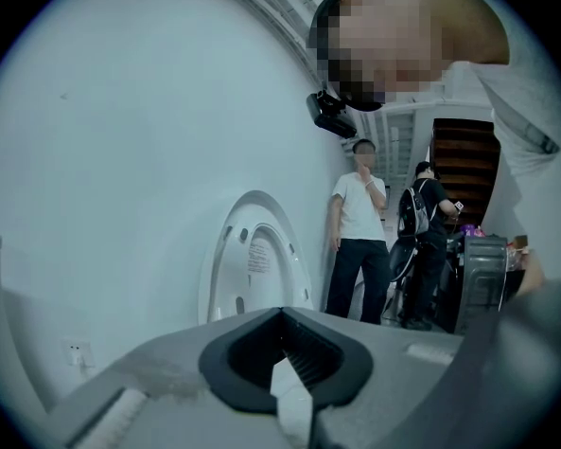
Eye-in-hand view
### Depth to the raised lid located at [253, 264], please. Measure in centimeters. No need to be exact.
43 cm

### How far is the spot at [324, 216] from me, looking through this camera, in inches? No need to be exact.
47 in

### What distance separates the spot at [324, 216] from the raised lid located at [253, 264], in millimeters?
918 mm

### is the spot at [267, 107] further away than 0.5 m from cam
Yep

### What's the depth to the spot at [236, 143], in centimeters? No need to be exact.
49 cm

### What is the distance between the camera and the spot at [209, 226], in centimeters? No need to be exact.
40 cm

